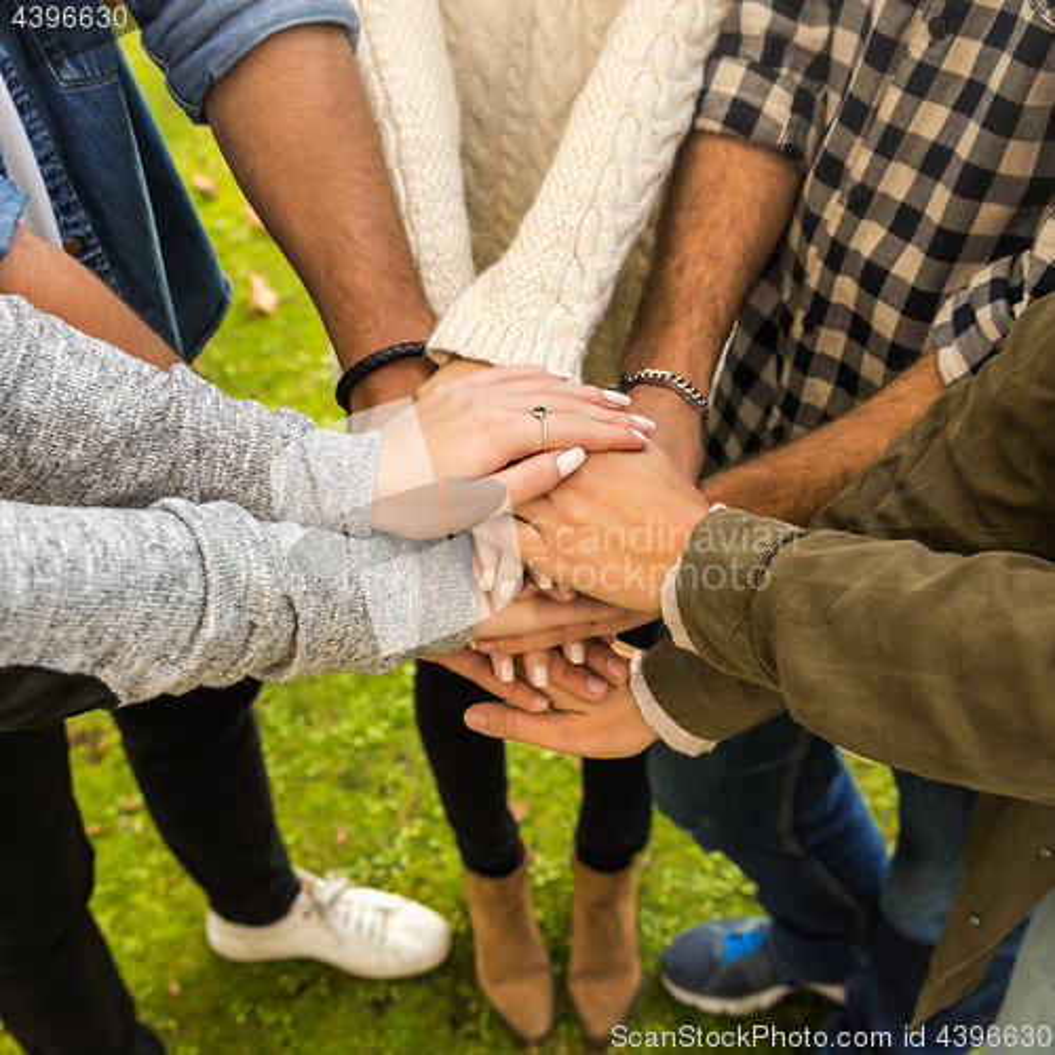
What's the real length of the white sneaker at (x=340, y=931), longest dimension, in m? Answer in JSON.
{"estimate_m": 0.26}

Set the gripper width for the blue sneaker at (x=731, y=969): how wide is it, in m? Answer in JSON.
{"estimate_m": 0.10}

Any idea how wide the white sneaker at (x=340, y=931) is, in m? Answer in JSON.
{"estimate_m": 0.09}

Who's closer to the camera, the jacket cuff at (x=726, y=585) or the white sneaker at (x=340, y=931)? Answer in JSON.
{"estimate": "jacket cuff"}

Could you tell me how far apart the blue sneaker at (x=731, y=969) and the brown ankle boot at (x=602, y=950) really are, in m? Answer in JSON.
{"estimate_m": 0.13}

